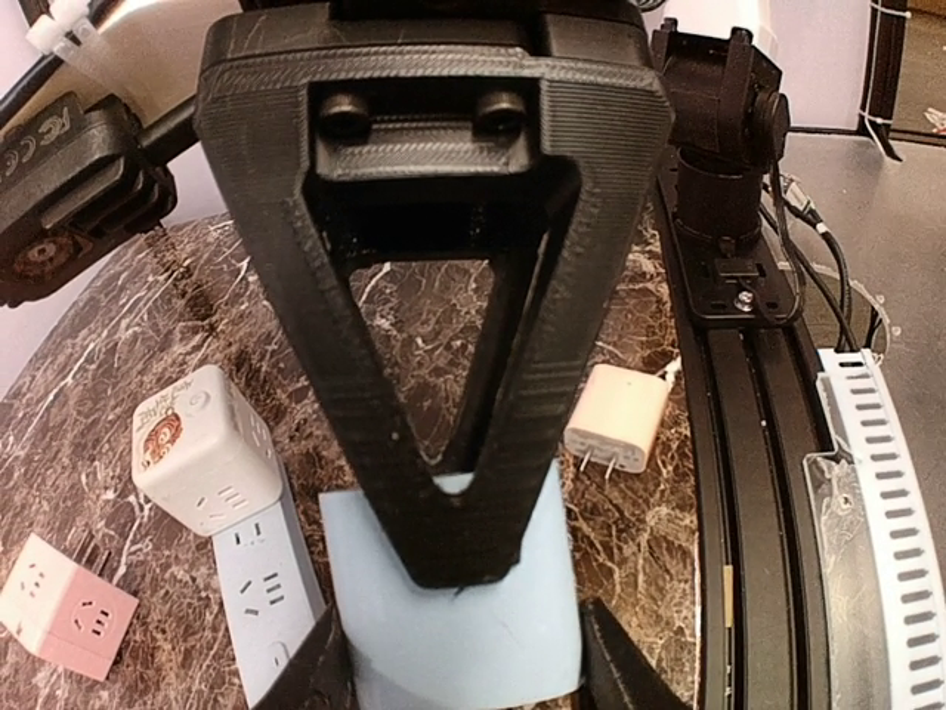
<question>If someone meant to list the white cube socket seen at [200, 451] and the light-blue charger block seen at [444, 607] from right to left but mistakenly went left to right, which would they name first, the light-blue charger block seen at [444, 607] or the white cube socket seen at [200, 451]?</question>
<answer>The white cube socket.</answer>
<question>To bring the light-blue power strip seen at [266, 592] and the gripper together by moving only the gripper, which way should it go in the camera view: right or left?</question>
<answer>Left.</answer>
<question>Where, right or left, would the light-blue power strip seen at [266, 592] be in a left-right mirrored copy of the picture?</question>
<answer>Right.</answer>
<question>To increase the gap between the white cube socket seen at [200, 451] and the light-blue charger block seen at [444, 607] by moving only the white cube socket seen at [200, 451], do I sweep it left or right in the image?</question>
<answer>Left.</answer>
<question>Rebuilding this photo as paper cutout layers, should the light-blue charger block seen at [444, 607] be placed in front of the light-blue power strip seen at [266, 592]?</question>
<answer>Yes.</answer>
